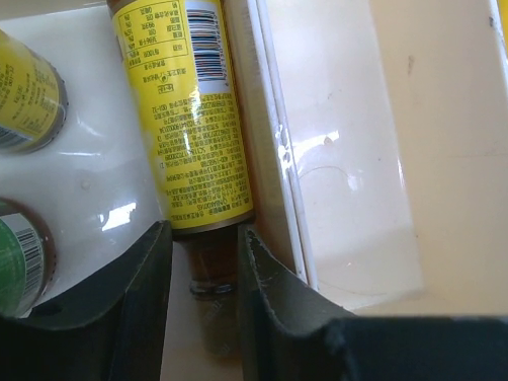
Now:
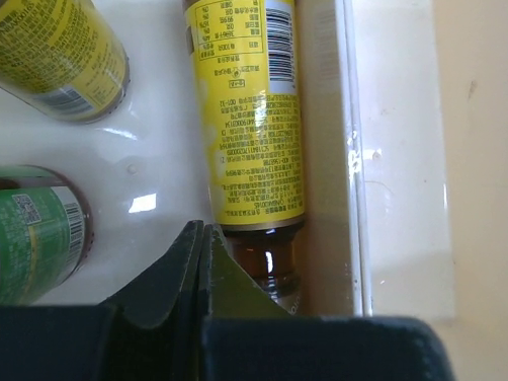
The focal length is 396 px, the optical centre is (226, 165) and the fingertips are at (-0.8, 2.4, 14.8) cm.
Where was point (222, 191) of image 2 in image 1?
[166, 197]
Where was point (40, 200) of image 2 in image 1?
out of view
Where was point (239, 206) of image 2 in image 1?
[183, 209]
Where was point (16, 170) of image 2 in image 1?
out of view
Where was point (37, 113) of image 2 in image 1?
out of view
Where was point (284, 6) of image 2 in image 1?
[207, 5]
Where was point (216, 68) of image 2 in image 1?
[144, 75]
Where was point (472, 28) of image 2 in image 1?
[403, 2]
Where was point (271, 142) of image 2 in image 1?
[207, 143]
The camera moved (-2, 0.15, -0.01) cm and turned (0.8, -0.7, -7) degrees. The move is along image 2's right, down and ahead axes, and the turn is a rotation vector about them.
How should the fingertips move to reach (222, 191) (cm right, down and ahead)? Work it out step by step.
In image 1: (166, 197)
Lens distortion: small
Corrected for the turn = (166, 197) rotated by (-0.8, 0.7, 7) degrees = (167, 195)
Parallax in x = 167 - 222 = -55 px
Pixels from centre = 167 - 226 = -59 px
Depth = (focal length * move right - pixels from centre * move ahead) / parallax = (396 * (-2) - (-59) * (-0.01)) / (-55) = (-792 - 0.59) / (-55) = -792.59 / (-55) = 14.4 cm
Right of the camera = (x - centre x) * depth / focal length = (222 - 226) * 14.4 / 396 = -0.1 cm
Down from the camera = (y - centre y) * depth / focal length = (191 - 165) * 14.4 / 396 = 0.9 cm
Offset = (right, down, depth) - fingertips = (-0.1, 0.9, 14.4) - (-0.8, 2.4, 14.8) = (0.7, -1.5, -0.4) cm
Between the fingers? maybe
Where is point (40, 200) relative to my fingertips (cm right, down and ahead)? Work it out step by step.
In image 1: out of view, so can't triangulate
Depth ≈ 13.5 cm
Right of the camera = (x - centre x) * depth / focal length = (40 - 226) * 13.5 / 396 = -6.3 cm
Down from the camera = (y - centre y) * depth / focal length = (200 - 165) * 13.5 / 396 = 1.2 cm
Offset = (right, down, depth) - fingertips = (-6.3, 1.2, 13.5) - (-0.8, 2.4, 14.8) = (-5.5, -1.2, -1.3) cm
Between the fingers? no
